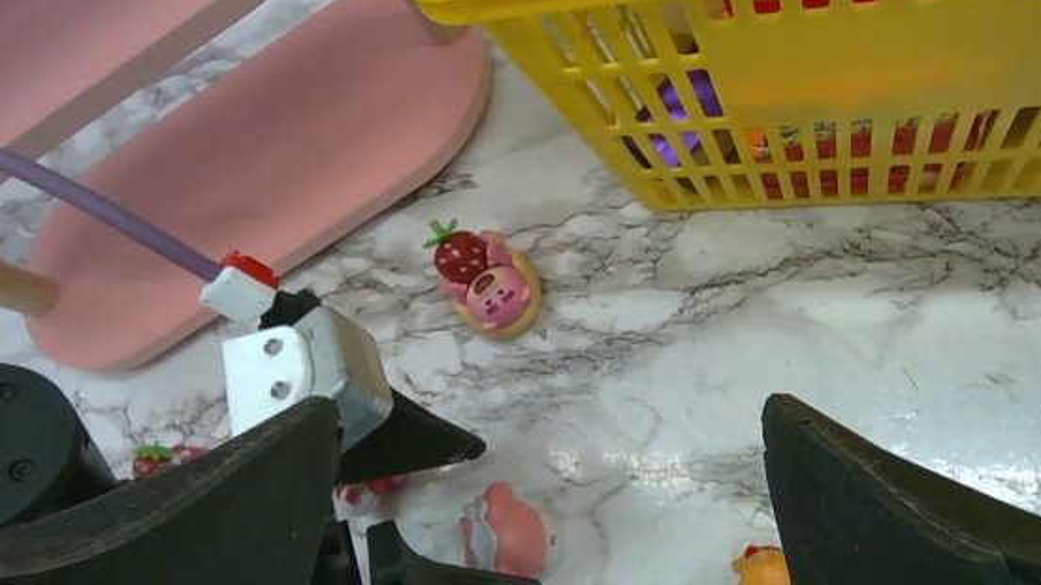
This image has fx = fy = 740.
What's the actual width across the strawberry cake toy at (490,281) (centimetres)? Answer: 4.6 centimetres
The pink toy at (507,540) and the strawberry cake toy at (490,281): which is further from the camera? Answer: Farther: the strawberry cake toy
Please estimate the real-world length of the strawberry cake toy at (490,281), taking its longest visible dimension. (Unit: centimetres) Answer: I'd put the strawberry cake toy at (490,281) at 8.1 centimetres.
